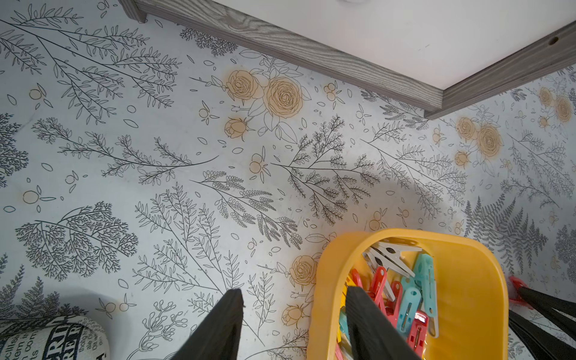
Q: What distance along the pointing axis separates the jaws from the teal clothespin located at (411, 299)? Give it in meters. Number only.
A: 0.07
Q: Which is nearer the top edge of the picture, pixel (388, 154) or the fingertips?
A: pixel (388, 154)
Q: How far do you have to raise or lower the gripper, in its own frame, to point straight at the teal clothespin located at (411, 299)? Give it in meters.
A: down 0.10
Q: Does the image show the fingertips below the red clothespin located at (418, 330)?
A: no
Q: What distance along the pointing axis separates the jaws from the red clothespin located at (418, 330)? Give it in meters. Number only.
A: 0.05
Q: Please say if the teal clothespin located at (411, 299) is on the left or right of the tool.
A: right
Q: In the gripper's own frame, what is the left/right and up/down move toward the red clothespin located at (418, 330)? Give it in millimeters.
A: right 124, down 124
